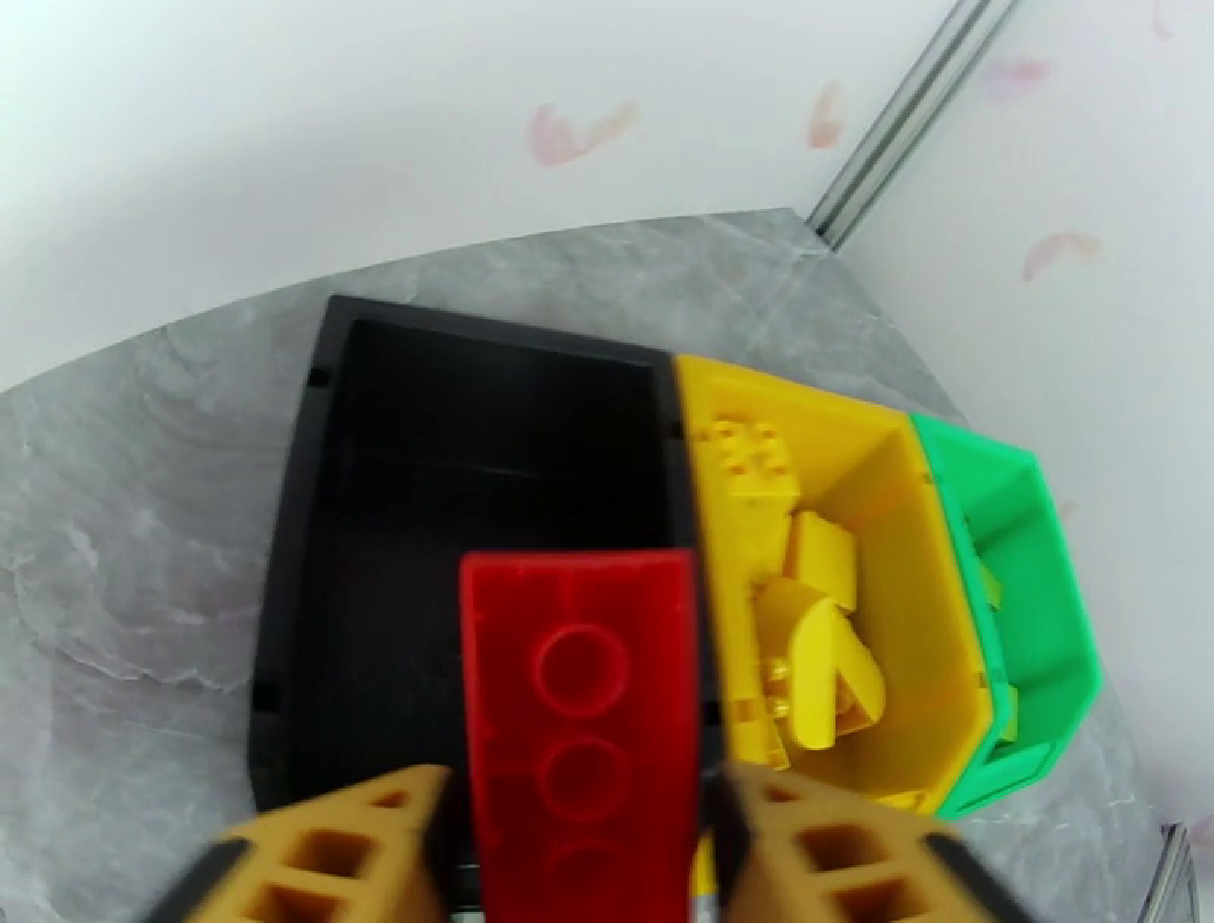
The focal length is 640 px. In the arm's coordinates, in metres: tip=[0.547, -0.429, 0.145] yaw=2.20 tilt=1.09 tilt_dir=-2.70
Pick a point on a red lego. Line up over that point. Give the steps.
Red lego: pixel (578, 682)
Spot straight below the gripper: (605, 788)
Offset right in the image ≈ -0.009 m
Offset up in the image ≈ 0.014 m
Image right, in the arm's axes = (cos(yaw), sin(yaw)) = (cos(2.20), sin(2.20)) = (-0.589, 0.808)
Image up, in the arm's axes = (-sin(yaw), cos(yaw)) = (-0.808, -0.589)
Move = offset right * image right + offset up * image up = -0.009 * (-0.589, 0.808) + 0.014 * (-0.808, -0.589) = (-0.006, -0.016) m
New position = tip + move = (0.547, -0.429) + (-0.006, -0.016) = (0.541, -0.445) m
Distance to move = sqrt((-0.006)^2 + (-0.016)^2) = 0.017 m
Lined up to begin with (within 0.02 m)? 0.017 < 0.02, so yes
